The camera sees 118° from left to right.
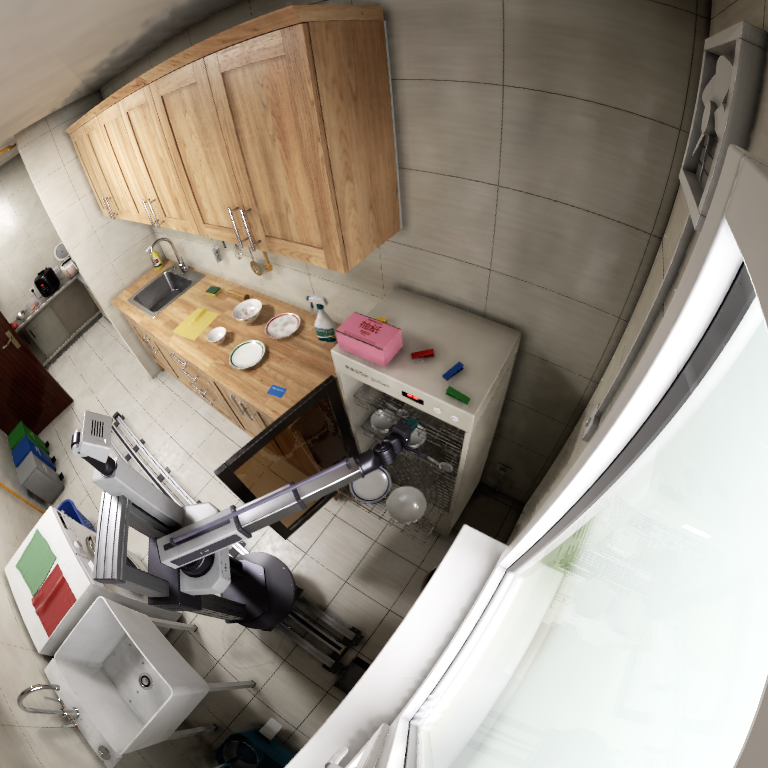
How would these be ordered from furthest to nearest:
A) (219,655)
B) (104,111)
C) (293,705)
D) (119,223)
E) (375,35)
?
(119,223) > (219,655) > (293,705) > (104,111) > (375,35)

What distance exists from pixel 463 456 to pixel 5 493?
128.92 inches

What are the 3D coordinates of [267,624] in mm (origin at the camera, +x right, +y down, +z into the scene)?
(-594, 1225, 1567)

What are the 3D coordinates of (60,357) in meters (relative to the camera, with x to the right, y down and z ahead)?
(-4.163, -0.341, 3.533)

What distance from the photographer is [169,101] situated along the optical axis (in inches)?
35.55

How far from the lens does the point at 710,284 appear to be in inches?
7.87

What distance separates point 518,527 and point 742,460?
180.7 centimetres

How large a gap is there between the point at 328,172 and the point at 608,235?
2.502ft

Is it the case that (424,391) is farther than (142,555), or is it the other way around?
(142,555)

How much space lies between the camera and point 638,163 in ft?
2.116

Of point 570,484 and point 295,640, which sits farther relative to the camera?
point 295,640

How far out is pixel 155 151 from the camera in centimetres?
116.2

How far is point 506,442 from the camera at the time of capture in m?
1.788

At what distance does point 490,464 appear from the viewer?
2.025 m

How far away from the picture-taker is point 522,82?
66.6 centimetres

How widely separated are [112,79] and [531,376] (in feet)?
9.916

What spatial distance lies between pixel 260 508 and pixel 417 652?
0.651 metres

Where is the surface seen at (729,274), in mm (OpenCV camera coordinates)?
(255, -81, 184)

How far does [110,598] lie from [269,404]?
129.2cm

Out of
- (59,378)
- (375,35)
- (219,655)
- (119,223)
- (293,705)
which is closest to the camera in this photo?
(375,35)

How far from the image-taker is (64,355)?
139.54 inches

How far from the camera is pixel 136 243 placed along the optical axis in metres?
2.412

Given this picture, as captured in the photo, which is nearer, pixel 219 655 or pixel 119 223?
pixel 219 655
